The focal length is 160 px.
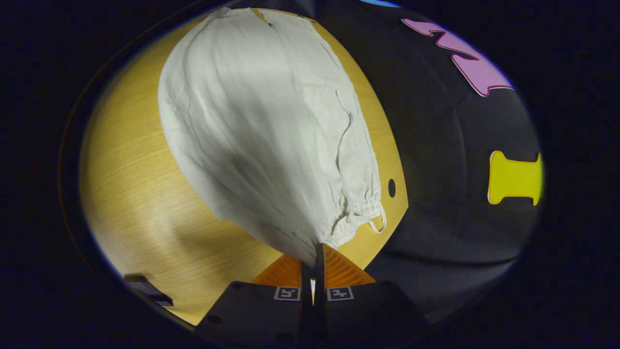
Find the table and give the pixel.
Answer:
[140, 203]

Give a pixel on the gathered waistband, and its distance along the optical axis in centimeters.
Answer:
(358, 215), 24.7 centimeters

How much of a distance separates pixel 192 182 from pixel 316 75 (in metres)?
0.278

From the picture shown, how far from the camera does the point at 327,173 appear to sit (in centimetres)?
21.4

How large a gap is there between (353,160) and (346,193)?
70mm

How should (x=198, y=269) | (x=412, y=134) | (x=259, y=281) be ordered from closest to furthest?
(x=259, y=281) < (x=198, y=269) < (x=412, y=134)

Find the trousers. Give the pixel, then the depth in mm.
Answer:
[261, 135], 157 mm

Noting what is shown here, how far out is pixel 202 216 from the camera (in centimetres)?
11.8

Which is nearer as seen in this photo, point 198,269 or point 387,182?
point 198,269

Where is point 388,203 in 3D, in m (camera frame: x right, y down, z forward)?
(0.203, 0.074, 0.367)

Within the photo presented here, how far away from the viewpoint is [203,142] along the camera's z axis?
0.380 ft

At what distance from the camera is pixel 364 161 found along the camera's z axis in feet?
0.925

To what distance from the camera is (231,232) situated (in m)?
0.134

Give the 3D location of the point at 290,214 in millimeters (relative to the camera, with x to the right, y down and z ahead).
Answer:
(-23, 46, 167)

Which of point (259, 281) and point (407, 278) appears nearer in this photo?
point (259, 281)

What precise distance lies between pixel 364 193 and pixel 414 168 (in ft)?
0.962

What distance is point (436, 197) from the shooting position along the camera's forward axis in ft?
1.206

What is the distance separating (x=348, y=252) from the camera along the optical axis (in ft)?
0.797

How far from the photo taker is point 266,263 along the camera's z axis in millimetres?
149

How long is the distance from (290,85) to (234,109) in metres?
0.102
